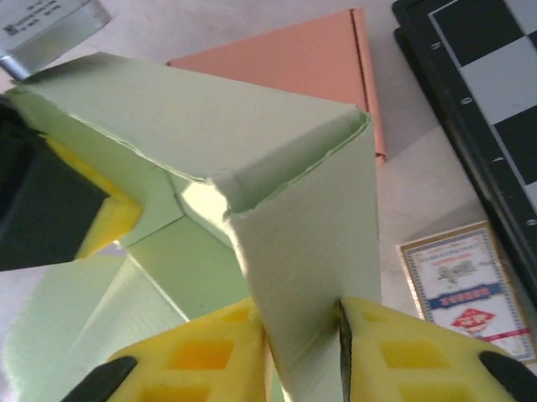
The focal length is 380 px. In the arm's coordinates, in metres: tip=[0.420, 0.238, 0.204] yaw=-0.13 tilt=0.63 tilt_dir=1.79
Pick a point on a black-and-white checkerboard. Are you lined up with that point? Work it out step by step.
Black-and-white checkerboard: pixel (505, 39)
Where the gripper would land if lowered vertically: (305, 315)
Error right in the picture ≈ 0.089 m
Error up in the picture ≈ 0.130 m
Picture right, in the arm's axes = (cos(yaw), sin(yaw)) = (cos(-0.13), sin(-0.13)) = (0.992, -0.130)
Picture up, in the arm's axes = (-sin(yaw), cos(yaw)) = (0.130, 0.992)
Move = error right * picture right + error up * picture up = 0.089 * (0.992, -0.130) + 0.130 * (0.130, 0.992) = (0.105, 0.117) m
Target = tip + move = (0.420, 0.238) + (0.105, 0.117) = (0.525, 0.355) m
Length of the move = sqrt(0.105^2 + 0.117^2) = 0.157 m
Lined up (within 0.02 m)? 0.157 >= 0.02, so no
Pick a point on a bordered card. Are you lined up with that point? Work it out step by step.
Bordered card: pixel (458, 280)
Where the gripper would land if lowered vertically: (305, 315)
Error right in the picture ≈ 0.058 m
Error up in the picture ≈ -0.015 m, ignoring height (the point only appears above the landing spot because of the viewpoint)
Picture right, in the arm's axes = (cos(yaw), sin(yaw)) = (cos(-0.13), sin(-0.13)) = (0.992, -0.130)
Picture up, in the arm's axes = (-sin(yaw), cos(yaw)) = (0.130, 0.992)
Move = error right * picture right + error up * picture up = 0.058 * (0.992, -0.130) + (-0.015) * (0.130, 0.992) = (0.056, -0.022) m
Target = tip + move = (0.420, 0.238) + (0.056, -0.022) = (0.476, 0.216) m
Length of the move = sqrt(0.056^2 + (-0.022)^2) = 0.060 m
Lined up (within 0.02 m)? 0.060 >= 0.02, so no
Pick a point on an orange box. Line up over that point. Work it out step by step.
Orange box: pixel (318, 58)
Where the gripper would land if lowered vertically: (305, 315)
Error right in the picture ≈ -0.024 m, ignoring height (the point only appears right of the landing spot because of the viewpoint)
Error up in the picture ≈ 0.133 m
Picture right, in the arm's axes = (cos(yaw), sin(yaw)) = (cos(-0.13), sin(-0.13)) = (0.992, -0.130)
Picture up, in the arm's axes = (-sin(yaw), cos(yaw)) = (0.130, 0.992)
Move = error right * picture right + error up * picture up = -0.024 * (0.992, -0.130) + 0.133 * (0.130, 0.992) = (-0.007, 0.135) m
Target = tip + move = (0.420, 0.238) + (-0.007, 0.135) = (0.413, 0.373) m
Length of the move = sqrt((-0.007)^2 + 0.135^2) = 0.135 m
Lined up already (within 0.02 m)? 0.135 >= 0.02, so no
